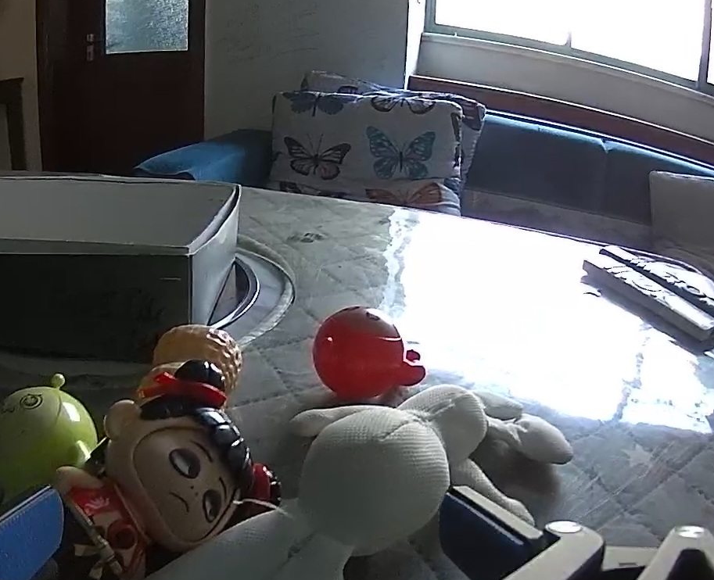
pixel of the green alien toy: (36, 425)
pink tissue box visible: no
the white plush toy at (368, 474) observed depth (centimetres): 18.6
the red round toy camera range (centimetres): 28.9
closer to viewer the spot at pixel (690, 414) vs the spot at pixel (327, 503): spot at pixel (327, 503)
